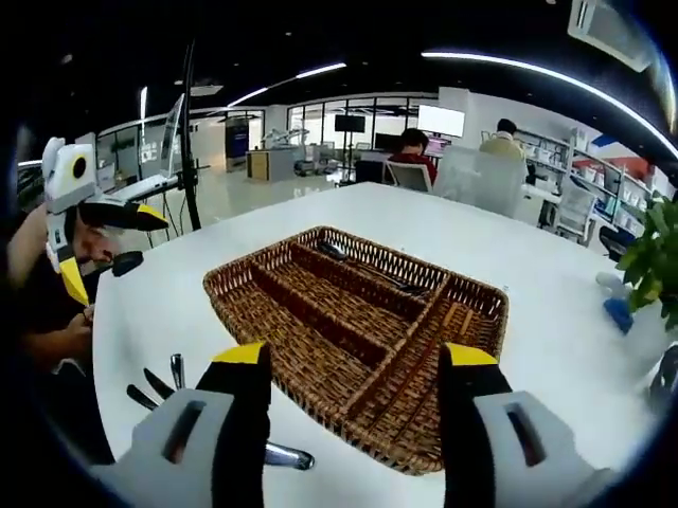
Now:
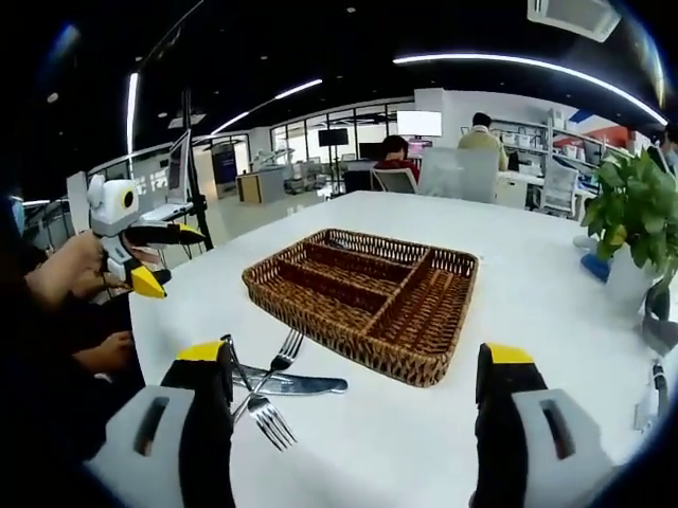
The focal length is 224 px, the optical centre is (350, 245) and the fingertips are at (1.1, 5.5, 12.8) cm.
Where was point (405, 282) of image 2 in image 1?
[413, 327]
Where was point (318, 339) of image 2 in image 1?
[283, 388]
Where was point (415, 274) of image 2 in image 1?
[428, 314]
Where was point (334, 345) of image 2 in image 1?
[302, 405]
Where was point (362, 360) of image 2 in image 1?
[338, 433]
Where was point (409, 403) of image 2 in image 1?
[391, 493]
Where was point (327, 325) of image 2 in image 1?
[293, 386]
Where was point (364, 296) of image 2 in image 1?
[354, 340]
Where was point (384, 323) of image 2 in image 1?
[375, 386]
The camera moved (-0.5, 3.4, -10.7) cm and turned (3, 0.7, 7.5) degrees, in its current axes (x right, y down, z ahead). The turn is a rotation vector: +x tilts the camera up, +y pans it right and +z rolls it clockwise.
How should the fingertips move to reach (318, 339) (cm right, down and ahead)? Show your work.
In image 1: (283, 388)
Lens distortion: too large to triangulate
Depth ≈ 27.8 cm
Right of the camera ≈ -4.3 cm
Down from the camera ≈ 12.5 cm
From the fingertips = (right, down, depth) - fingertips = (-4.3, 12.5, 27.8) - (1.1, 5.5, 12.8) = (-5.4, 7.0, 15.0) cm
Between the fingers? no
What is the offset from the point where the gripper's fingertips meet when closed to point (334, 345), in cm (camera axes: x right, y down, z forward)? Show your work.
In image 1: (302, 405)
Lens distortion: too large to triangulate
Depth ≈ 26.1 cm
Right of the camera ≈ -2.1 cm
Down from the camera ≈ 12.5 cm
From the fingertips = (right, down, depth) - fingertips = (-2.1, 12.5, 26.1) - (1.1, 5.5, 12.8) = (-3.2, 7.0, 13.3) cm
Between the fingers? no
